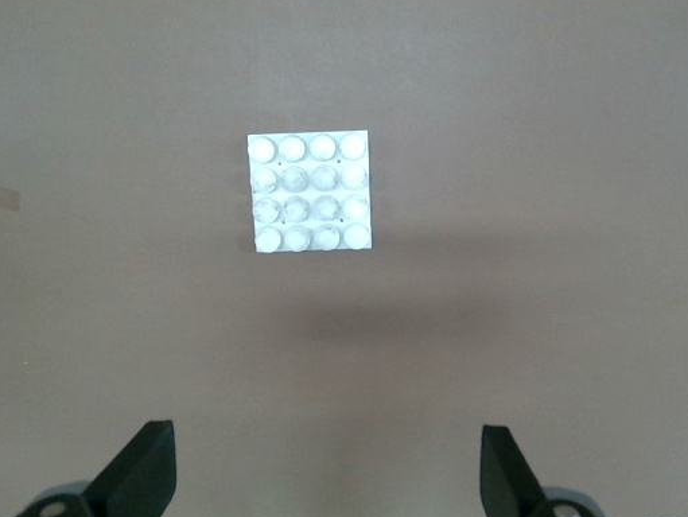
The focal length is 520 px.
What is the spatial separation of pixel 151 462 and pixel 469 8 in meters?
0.526

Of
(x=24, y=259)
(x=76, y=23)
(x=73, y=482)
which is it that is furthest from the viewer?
(x=73, y=482)

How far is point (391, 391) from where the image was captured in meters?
0.617

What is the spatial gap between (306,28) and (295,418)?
439 millimetres

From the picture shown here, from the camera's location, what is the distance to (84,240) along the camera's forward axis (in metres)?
0.593

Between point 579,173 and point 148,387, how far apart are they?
21.69 inches

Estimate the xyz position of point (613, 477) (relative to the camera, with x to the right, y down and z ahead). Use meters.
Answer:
(0.333, 0.271, 0.631)

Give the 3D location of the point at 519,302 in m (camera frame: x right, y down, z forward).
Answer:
(0.200, 0.050, 0.588)

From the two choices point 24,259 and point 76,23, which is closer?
point 76,23

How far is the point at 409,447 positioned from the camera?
63.3 centimetres

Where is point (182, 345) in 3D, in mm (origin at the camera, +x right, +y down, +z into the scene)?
(-187, 101, 616)

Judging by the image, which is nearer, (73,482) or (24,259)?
(24,259)

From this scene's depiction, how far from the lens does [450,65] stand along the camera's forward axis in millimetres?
536

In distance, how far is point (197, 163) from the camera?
0.570 m

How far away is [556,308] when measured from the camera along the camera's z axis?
58.7 centimetres

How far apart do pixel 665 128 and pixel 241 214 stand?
0.470m

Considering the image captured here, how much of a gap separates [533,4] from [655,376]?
0.444 metres

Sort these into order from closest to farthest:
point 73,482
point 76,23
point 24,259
point 76,23
point 24,259
point 73,482

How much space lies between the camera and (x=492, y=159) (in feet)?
1.820

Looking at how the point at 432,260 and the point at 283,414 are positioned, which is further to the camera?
the point at 283,414

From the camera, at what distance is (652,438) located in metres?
0.617

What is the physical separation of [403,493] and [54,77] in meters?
0.621

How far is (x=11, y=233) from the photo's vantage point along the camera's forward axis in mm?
595
